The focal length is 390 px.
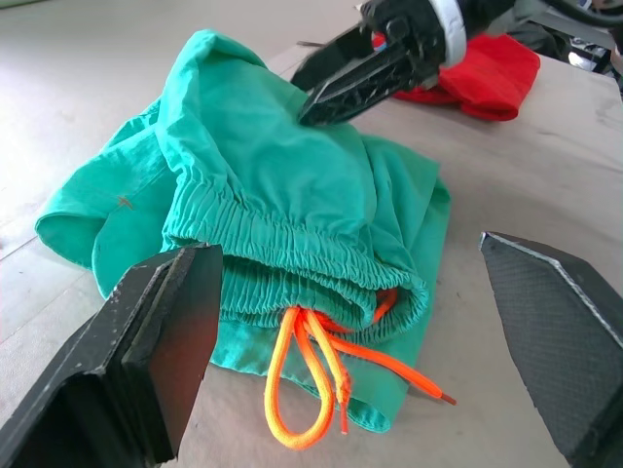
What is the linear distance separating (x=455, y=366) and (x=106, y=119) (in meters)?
0.26

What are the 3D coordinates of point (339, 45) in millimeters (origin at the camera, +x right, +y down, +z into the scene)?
(18, -123, 254)

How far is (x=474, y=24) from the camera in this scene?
20.4cm

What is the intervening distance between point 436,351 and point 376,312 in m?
0.04

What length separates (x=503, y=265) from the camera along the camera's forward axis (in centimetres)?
9.1

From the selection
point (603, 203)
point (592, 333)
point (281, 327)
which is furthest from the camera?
point (603, 203)

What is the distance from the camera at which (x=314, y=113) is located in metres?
0.21

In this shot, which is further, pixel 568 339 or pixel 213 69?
pixel 213 69

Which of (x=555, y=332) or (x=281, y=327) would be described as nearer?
(x=555, y=332)

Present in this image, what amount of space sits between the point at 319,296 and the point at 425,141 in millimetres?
227

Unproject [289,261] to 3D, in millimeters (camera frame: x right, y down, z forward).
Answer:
(-8, 11, 137)

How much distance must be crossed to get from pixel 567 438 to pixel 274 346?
0.10 metres

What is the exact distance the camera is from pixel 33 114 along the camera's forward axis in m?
0.25

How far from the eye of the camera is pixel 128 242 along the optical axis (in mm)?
156

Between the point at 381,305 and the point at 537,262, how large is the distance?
0.323 feet

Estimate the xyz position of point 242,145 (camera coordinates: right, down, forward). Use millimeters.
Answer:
(-30, -37, 169)

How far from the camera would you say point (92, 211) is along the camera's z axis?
15.3 cm

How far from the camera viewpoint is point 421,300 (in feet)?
0.54

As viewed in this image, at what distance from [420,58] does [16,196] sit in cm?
22.0

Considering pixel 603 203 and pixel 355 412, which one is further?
pixel 603 203

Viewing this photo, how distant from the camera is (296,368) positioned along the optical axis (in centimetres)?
14.9

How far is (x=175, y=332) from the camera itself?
6.8 cm

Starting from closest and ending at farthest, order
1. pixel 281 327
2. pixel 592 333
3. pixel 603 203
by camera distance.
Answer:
pixel 592 333 → pixel 281 327 → pixel 603 203
